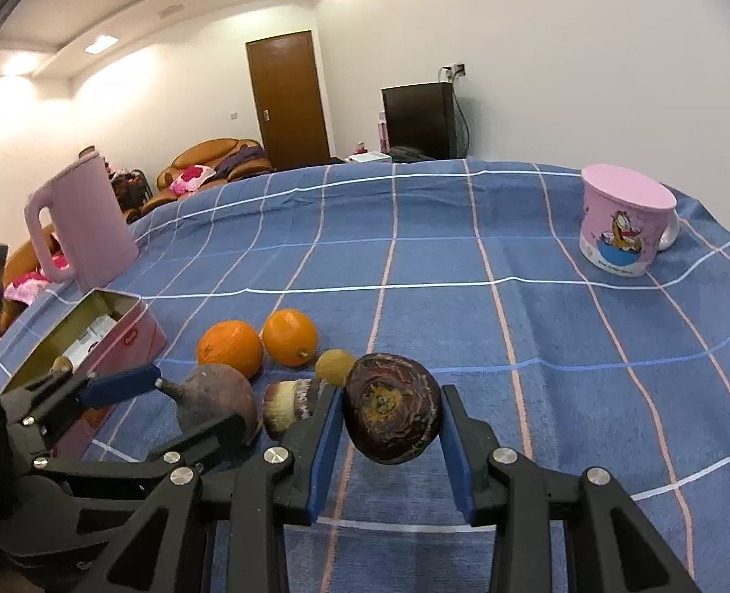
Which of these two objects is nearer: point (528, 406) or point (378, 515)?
point (378, 515)

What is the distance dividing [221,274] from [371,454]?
294 mm

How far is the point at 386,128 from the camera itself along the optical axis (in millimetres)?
2110

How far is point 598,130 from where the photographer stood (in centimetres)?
73.2

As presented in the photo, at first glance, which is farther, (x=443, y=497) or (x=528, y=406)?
(x=528, y=406)

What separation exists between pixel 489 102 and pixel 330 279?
4.600 feet

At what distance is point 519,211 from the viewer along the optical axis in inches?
12.57

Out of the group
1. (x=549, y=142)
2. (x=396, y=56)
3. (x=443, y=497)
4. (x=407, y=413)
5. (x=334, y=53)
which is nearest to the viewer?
(x=407, y=413)

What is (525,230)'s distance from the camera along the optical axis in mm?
311

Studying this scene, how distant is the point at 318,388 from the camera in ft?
0.49

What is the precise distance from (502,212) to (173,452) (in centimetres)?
35.5

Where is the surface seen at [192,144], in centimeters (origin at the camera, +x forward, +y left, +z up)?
(340.5, 226.4, 198.3)

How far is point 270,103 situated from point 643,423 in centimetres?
453.3

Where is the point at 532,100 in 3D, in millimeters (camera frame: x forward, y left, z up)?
(958, -634, 782)

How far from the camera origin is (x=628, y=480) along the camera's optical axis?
9.7 centimetres

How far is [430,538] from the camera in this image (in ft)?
0.34

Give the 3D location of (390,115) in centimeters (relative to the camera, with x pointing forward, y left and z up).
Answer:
(184.6, -15.0, 117.9)

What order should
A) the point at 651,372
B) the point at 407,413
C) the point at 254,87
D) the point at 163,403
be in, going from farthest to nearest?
the point at 254,87 > the point at 163,403 > the point at 651,372 > the point at 407,413

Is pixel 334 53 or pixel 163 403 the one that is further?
pixel 334 53

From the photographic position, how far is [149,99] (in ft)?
9.34

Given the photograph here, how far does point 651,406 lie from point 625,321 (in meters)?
0.08

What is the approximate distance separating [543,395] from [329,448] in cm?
12.2

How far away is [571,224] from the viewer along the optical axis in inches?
11.87
